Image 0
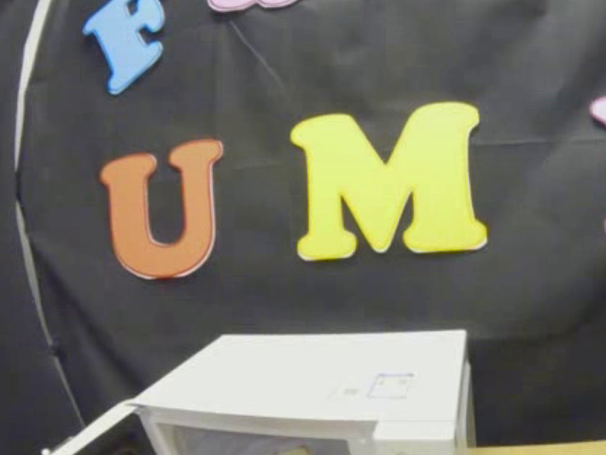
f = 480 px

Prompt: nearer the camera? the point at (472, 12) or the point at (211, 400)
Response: The point at (211, 400)

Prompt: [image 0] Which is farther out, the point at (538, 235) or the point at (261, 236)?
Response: The point at (261, 236)

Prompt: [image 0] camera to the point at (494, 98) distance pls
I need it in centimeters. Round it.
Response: Around 77 centimetres

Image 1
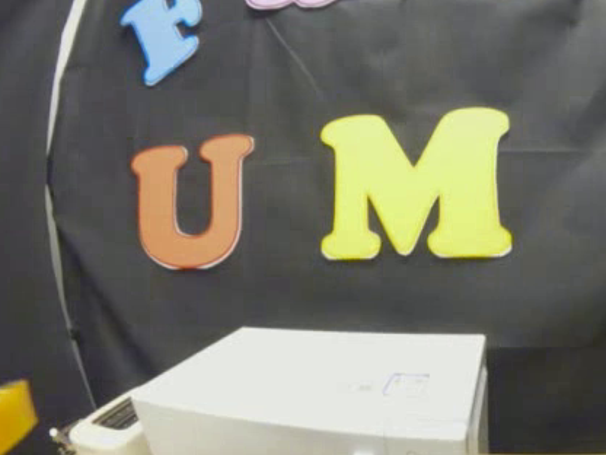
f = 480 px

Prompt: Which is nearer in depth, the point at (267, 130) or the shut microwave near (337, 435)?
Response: The shut microwave near (337, 435)

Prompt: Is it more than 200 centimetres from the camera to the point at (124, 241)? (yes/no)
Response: No

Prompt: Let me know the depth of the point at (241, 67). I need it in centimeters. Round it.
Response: Around 97 centimetres

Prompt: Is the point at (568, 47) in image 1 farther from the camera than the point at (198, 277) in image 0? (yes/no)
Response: No

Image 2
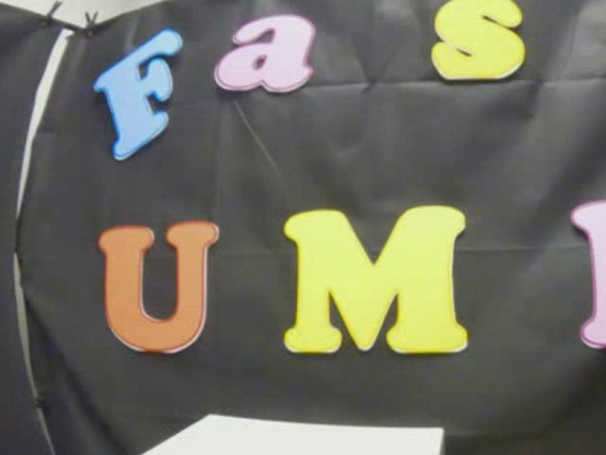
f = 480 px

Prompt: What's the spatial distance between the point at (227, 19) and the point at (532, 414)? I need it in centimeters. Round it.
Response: Around 122 centimetres

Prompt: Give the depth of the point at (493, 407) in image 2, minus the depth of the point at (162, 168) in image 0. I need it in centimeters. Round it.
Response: -26 centimetres

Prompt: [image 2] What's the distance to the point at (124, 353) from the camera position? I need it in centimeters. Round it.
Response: Around 105 centimetres

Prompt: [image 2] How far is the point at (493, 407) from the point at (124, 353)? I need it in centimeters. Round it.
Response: Around 85 centimetres

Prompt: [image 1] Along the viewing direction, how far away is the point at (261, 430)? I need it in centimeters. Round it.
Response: Around 46 centimetres

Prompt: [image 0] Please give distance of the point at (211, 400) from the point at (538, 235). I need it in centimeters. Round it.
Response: Around 61 centimetres

